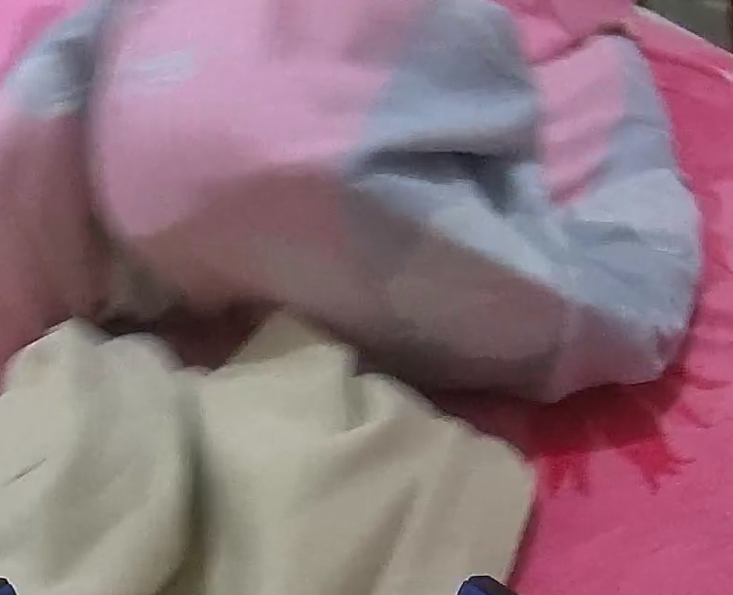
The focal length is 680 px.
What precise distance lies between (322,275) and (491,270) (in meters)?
0.08

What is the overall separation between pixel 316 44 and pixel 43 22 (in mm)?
366

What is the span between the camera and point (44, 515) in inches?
9.58

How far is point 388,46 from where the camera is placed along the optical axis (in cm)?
29.3

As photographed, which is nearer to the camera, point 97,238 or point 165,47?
point 165,47

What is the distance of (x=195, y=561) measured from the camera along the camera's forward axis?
0.26 m

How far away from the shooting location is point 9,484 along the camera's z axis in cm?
26.0

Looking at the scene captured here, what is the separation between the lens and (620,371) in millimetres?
341

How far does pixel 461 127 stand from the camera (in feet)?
0.93

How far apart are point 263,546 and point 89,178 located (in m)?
0.22

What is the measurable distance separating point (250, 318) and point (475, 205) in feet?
0.52

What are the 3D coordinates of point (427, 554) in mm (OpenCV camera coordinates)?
(27, 104, 265)

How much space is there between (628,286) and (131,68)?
10.33 inches

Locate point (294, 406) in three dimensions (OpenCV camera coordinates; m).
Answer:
(-0.031, 0.047, 0.291)

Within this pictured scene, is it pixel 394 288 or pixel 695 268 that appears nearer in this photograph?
pixel 394 288

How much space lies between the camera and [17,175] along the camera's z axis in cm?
34.2

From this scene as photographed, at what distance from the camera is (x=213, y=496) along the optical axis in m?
0.28

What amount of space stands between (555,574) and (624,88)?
435 millimetres

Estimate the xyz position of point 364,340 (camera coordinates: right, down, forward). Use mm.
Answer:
(-1, 21, 338)

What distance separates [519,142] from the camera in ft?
1.00
